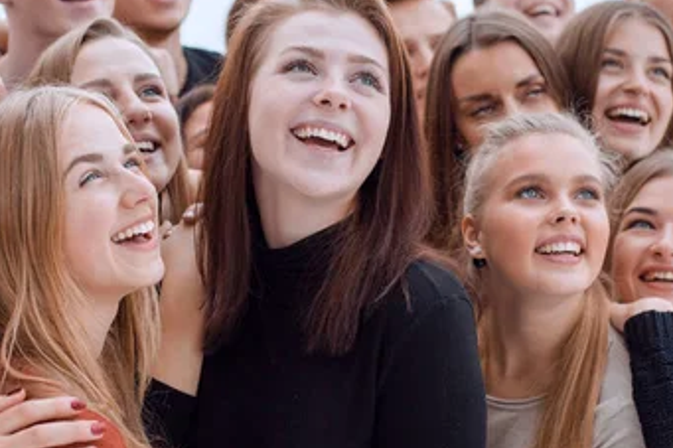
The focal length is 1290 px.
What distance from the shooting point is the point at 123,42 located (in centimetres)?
226

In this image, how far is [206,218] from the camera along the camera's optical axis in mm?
1903

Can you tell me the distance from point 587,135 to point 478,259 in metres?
0.28

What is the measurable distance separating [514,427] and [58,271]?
2.57 feet

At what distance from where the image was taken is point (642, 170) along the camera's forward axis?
2.46 m

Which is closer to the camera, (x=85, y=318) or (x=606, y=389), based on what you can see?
(x=85, y=318)

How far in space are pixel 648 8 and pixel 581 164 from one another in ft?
2.99

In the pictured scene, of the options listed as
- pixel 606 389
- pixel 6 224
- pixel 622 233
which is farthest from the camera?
pixel 622 233

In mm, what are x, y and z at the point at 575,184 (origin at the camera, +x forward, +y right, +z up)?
(2118, 389, 65)

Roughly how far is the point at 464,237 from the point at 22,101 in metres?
0.82

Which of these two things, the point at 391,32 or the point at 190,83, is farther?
the point at 190,83

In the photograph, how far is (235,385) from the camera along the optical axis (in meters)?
1.81

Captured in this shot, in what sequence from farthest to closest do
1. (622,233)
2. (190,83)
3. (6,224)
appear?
(190,83) > (622,233) > (6,224)

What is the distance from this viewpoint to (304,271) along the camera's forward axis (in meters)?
1.81

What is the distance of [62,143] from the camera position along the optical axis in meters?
1.68

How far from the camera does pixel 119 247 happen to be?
1.70m

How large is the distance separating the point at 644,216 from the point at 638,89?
1.50 feet

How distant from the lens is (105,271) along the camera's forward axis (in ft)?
5.52

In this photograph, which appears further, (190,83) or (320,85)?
(190,83)

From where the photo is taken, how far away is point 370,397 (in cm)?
173

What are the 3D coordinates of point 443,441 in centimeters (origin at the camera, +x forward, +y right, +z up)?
(170, 14, -28)

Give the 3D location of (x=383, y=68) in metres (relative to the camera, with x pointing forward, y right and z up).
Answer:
(1.82, 0.07, 0.22)

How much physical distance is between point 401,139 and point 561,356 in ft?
1.52
